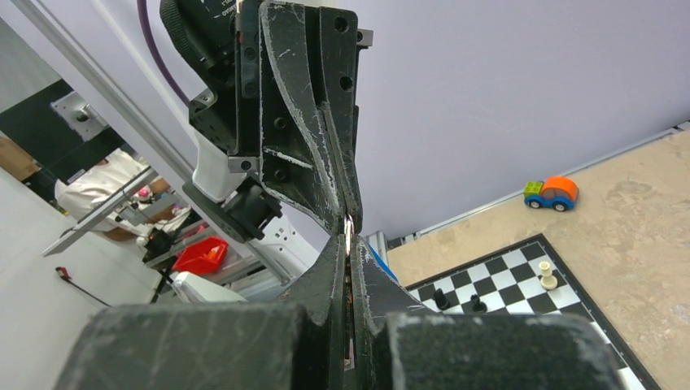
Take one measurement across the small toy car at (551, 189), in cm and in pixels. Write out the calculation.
True span ≈ 6.2 cm
Endpoints: (551, 177), (551, 207)
Span in the image = 207 − 177 = 30 px
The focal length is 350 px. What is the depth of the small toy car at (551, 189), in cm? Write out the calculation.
Depth = focal length × true span / span in the image = 350 × 6.2 / 30 = 72.3 cm
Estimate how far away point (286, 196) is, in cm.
19.3
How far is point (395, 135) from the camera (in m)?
0.794
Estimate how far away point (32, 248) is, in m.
2.226
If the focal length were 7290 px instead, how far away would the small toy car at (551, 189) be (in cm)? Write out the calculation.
Depth = focal length × true span / span in the image = 7290 × 6.2 / 30 = 1506.6 cm
